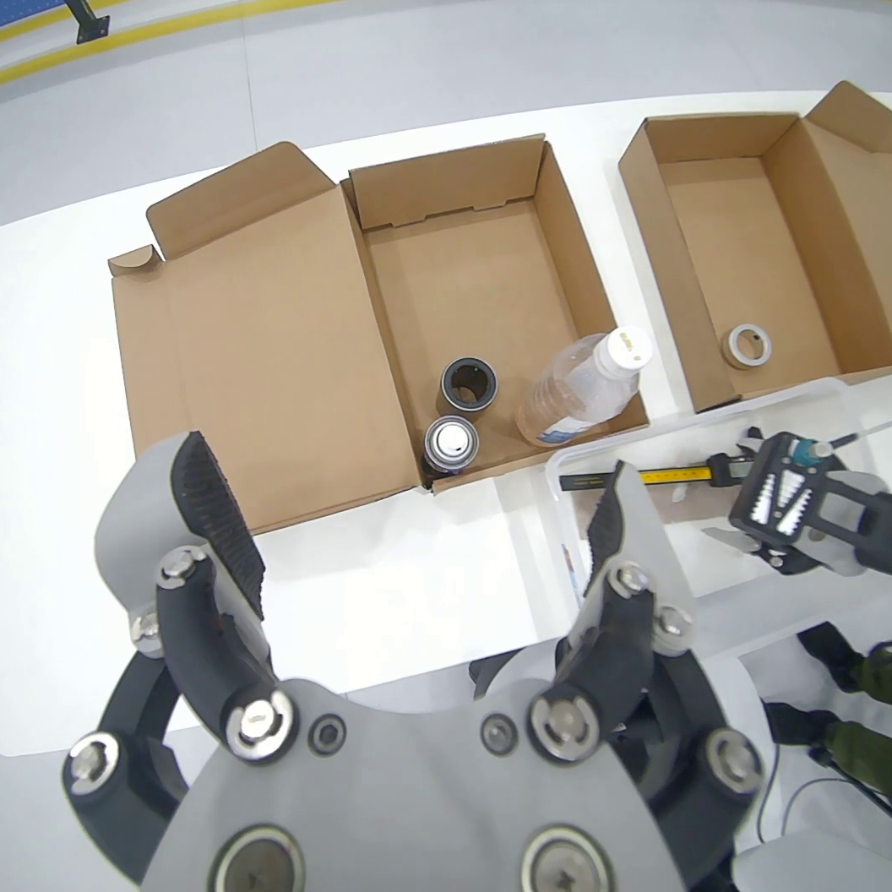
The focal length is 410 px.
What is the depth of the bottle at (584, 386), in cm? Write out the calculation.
True size ~ 6.5 cm
Endpoints: (562, 350), (607, 422)
Apparent size = sqrt((607 - 562)**2 + (422 - 350)**2) = 85 px
Distance = focal length * true size / apparent size = 410 * 6.5 / 85 = 31.4 cm
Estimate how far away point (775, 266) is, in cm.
46.4
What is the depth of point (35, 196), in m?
1.29
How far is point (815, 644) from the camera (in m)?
1.07
